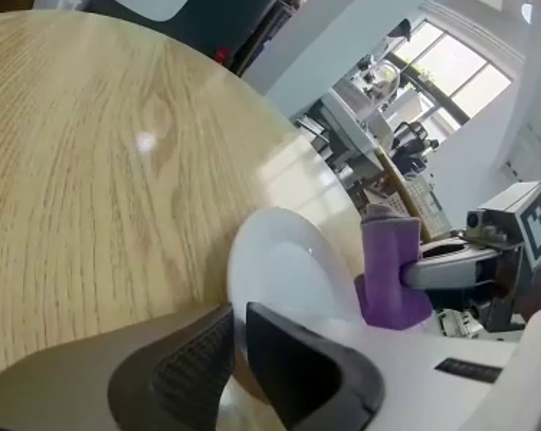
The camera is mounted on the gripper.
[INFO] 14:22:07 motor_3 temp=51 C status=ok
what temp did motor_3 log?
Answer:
51 C
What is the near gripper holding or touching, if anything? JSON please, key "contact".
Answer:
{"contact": "white plate"}
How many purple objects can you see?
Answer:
There is one purple object.
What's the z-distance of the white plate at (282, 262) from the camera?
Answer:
Roughly 164 mm from the viewpoint.
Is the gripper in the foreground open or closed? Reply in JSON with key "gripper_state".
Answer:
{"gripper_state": "closed"}
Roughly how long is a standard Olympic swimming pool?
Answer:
50 metres
